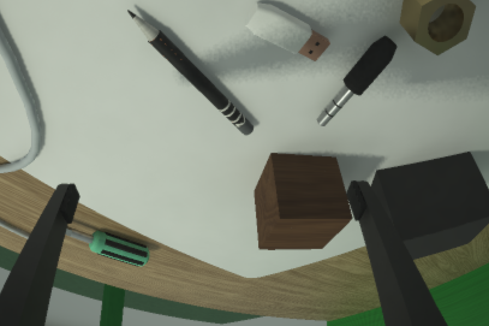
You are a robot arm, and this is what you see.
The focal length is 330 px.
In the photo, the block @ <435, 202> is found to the right of the gripper.
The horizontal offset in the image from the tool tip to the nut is 115 millimetres right.
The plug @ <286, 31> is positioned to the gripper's right.
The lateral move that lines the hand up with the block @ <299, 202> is 51 millimetres right.
